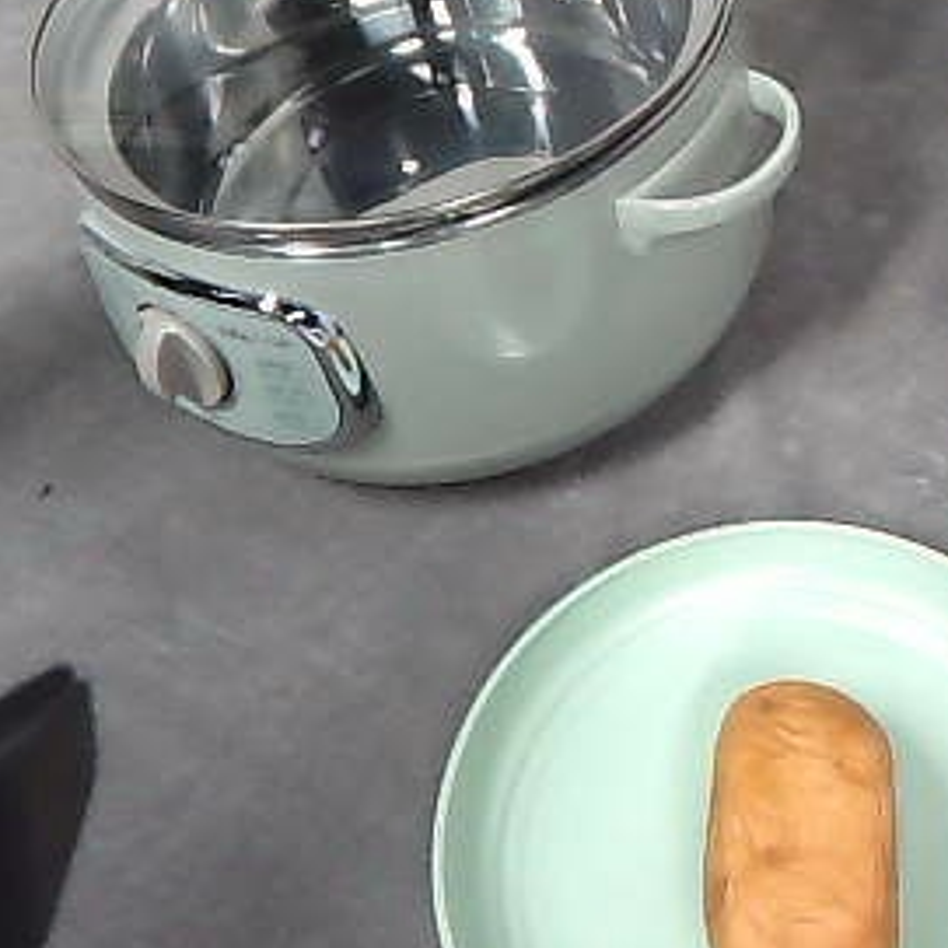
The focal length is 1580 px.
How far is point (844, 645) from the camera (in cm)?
50.0
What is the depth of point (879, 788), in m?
0.425
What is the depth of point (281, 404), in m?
0.509
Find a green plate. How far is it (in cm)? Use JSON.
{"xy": [575, 802], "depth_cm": 47.8}
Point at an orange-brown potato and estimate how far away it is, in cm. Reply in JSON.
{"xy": [799, 865], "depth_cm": 41.0}
